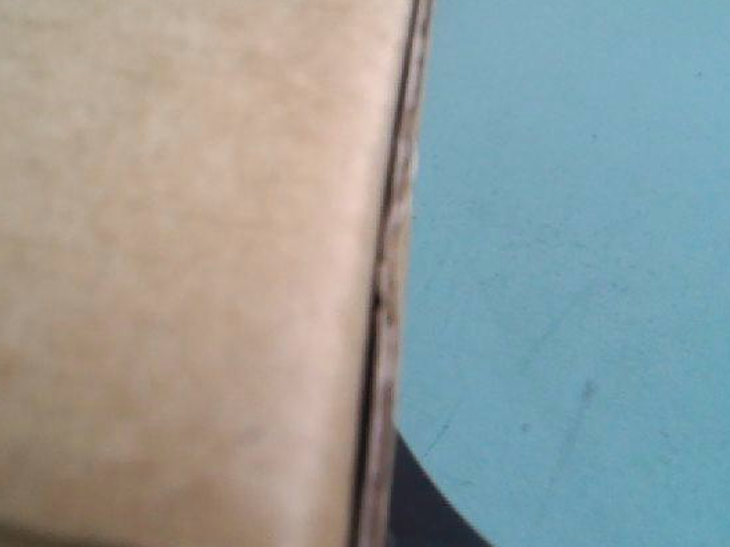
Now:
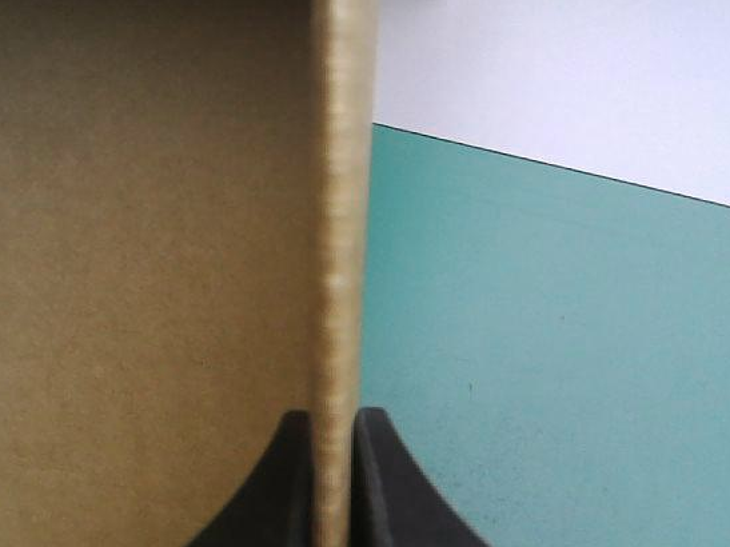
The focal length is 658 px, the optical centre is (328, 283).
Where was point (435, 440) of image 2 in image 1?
[539, 181]
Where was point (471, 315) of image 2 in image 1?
[582, 41]
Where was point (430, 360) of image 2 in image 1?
[531, 87]
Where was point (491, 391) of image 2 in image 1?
[608, 131]
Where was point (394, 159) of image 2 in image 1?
out of view
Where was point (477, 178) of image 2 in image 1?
out of view
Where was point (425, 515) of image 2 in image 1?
on the gripper
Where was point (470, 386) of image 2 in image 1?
[581, 122]
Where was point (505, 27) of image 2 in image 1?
out of view
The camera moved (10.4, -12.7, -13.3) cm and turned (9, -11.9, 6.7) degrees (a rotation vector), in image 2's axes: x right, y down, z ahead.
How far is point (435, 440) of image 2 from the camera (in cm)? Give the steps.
Same point in image 1: (539, 181)
Lens distortion: small
With the camera's turn undone = (539, 181) rotated by (-9, 11.9, -6.7) degrees = (689, 247)
Disparity in x = 689 - 435 = 254 px
Pixels from centre = 689 - 328 = 361 px
Depth = (focal length * move right - pixels from centre * move ahead) / disparity = (658 * 10.4 - 361 * (-13.3)) / 254 = (6843.2 - (-4801.3)) / 254 = 11644.5 / 254 = 45.8 cm
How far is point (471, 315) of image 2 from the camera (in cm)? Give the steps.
Same point in image 1: (582, 41)
Lens distortion: small
With the camera's turn undone = (582, 41) rotated by (-9, 11.9, -6.7) degrees = (710, 97)
Disparity in x = 710 - 471 = 239 px
Pixels from centre = 710 - 328 = 382 px
Depth = (focal length * move right - pixels from centre * move ahead) / disparity = (658 * 10.4 - 382 * (-13.3)) / 239 = (6843.2 - (-5080.6)) / 239 = 11923.8 / 239 = 49.9 cm
